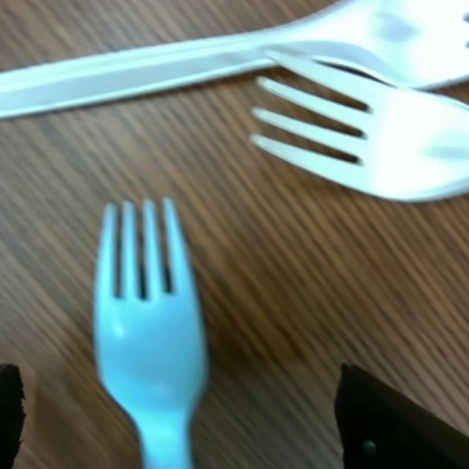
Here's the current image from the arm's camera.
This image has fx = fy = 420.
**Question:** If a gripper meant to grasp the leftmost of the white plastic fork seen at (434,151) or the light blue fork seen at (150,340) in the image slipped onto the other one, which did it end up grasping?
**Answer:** the white plastic fork

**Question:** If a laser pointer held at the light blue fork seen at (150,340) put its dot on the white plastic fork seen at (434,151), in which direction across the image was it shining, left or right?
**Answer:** right

